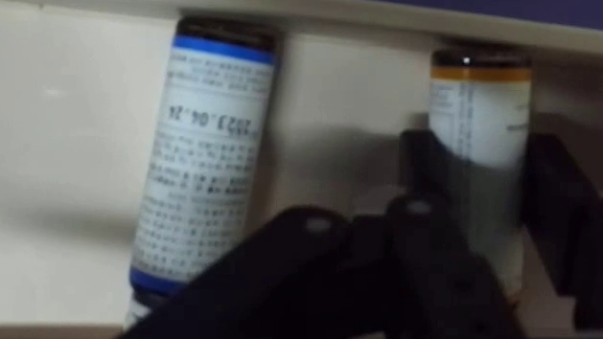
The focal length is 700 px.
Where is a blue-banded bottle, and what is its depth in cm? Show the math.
Position in the image: (203, 146)
Edge pixels: (148, 166), (253, 186)
Size in the image = √((253 - 148)² + (186 - 166)²) = 107 px
Real size ≈ 2.4 cm
Distance from the camera = focal length · real size / size in the image = 700 · 2.4 / 107 = 15.7 cm
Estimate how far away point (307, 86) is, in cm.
18.0
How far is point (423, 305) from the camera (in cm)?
9.3
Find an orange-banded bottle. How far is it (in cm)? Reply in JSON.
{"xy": [480, 103], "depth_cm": 16.1}
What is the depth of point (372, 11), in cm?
15.7
